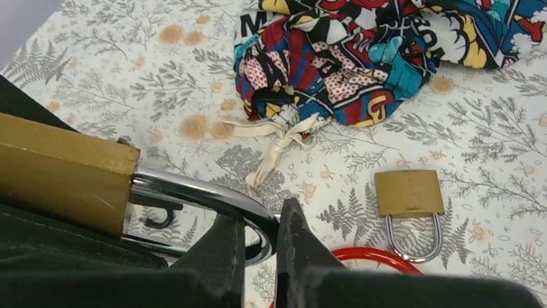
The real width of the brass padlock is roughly 6.0 cm.
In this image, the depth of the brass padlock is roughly 41.3 cm.
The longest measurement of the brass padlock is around 9.6 cm.
